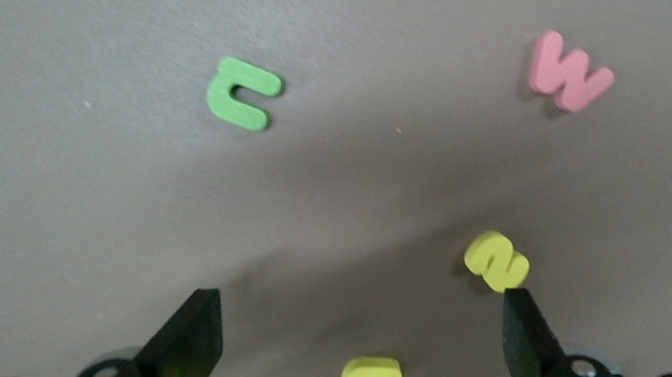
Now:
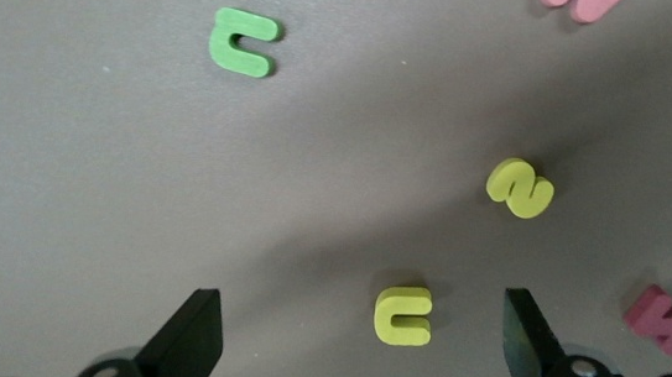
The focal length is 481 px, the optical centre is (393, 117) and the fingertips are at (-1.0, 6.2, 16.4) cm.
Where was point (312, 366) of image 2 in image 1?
out of view
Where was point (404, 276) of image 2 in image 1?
[375, 345]
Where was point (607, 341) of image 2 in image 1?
out of view
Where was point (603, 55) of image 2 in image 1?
[580, 142]
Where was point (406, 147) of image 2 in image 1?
[391, 212]
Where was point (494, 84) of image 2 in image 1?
[481, 159]
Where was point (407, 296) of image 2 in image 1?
[377, 366]
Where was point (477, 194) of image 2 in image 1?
[454, 264]
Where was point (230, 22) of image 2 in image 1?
[233, 73]
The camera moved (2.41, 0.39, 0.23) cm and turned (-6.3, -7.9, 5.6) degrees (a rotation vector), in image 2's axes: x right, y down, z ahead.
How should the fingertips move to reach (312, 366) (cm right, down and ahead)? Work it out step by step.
In image 1: out of view, so can't triangulate
Depth ≈ 21.3 cm
Right of the camera = (x − centre x) × depth ÷ focal length = (312 − 393) × 21.3 ÷ 481 = -3.6 cm
Down from the camera = (y − centre y) × depth ÷ focal length = (366 − 117) × 21.3 ÷ 481 = 11.0 cm
From the fingertips = (right, down, depth) − fingertips = (-3.6, 11.0, 21.3) − (-1.0, 6.2, 16.4) = (-2.6, 4.8, 4.9) cm
Is that point where the fingertips would close? no
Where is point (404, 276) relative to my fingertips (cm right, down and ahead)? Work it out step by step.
In image 1: (375, 345)
Lens distortion: small
With the camera's turn undone = (375, 345) rotated by (6.3, 7.9, -5.6) degrees = (460, 282)
Disparity in x = 460 − 404 = 56 px
Pixels from centre = 460 − 393 = 67 px
Depth = (focal length × move right − pixels from centre × move ahead) ÷ disparity = (481 × 2.41 − 67 × 0.23) ÷ 56 = (1159.21 − 15.41) ÷ 56 = 1143.8 ÷ 56 = 20.4 cm
Right of the camera = (x − centre x) × depth ÷ focal length = (404 − 393) × 20.4 ÷ 481 = 0.5 cm
Down from the camera = (y − centre y) × depth ÷ focal length = (276 − 117) × 20.4 ÷ 481 = 6.7 cm
From the fingertips = (right, down, depth) − fingertips = (0.5, 6.7, 20.4) − (-1.0, 6.2, 16.4) = (1.5, 0.5, 4.0) cm
Is that point where the fingertips would close? no
